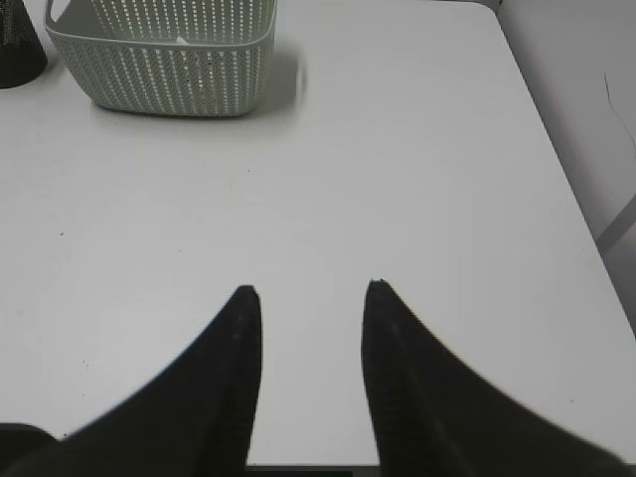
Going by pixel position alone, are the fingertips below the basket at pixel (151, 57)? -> yes
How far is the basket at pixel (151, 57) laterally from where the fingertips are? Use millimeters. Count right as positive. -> -136
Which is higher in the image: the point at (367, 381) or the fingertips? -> the fingertips
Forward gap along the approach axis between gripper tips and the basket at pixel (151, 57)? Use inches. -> 13.9
